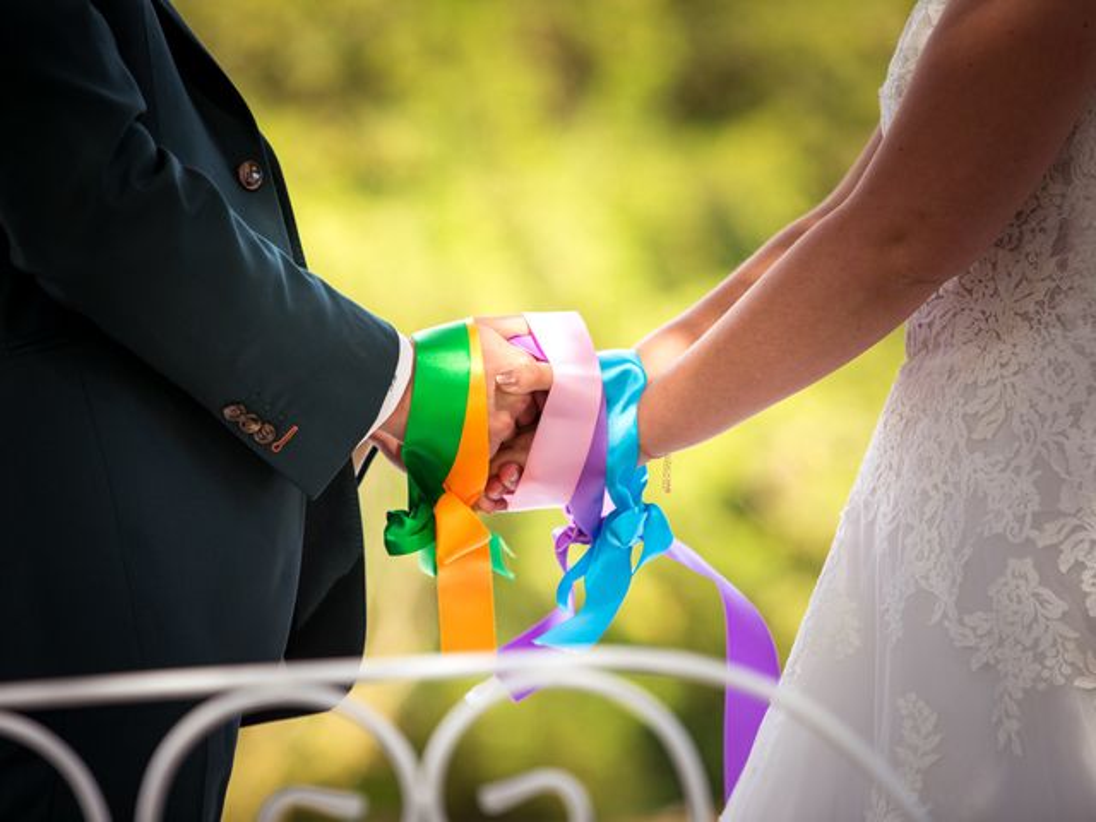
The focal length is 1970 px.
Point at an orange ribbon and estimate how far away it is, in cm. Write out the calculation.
Location: (468, 526)
Edge pixels: (461, 649), (471, 321)
Span in pixels = √((471 - 461)² + (649 - 321)²) = 328 px
Actual span ≈ 20.5 cm
Depth = focal length × actual span / span in pixels = 1970 × 20.5 / 328 = 123.1 cm
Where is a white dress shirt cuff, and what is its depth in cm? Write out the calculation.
Location: (394, 386)
Edge pixels: (355, 449), (410, 341)
Span in pixels = √((410 - 355)² + (449 - 341)²) = 121 px
Actual span ≈ 7.2 cm
Depth = focal length × actual span / span in pixels = 1970 × 7.2 / 121 = 117.2 cm
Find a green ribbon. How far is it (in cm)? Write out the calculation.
Location: (435, 444)
Edge pixels: (425, 571), (446, 324)
Span in pixels = √((446 - 425)² + (571 - 324)²) = 248 px
Actual span ≈ 15.3 cm
Depth = focal length × actual span / span in pixels = 1970 × 15.3 / 248 = 121.5 cm
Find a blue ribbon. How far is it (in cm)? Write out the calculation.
Location: (622, 519)
Edge pixels: (588, 646), (636, 355)
Span in pixels = √((636 - 588)² + (646 - 355)²) = 295 px
Actual span ≈ 18.7 cm
Depth = focal length × actual span / span in pixels = 1970 × 18.7 / 295 = 124.9 cm
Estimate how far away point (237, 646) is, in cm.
109.7
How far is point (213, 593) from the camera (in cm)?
107.8
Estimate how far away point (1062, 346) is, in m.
1.041
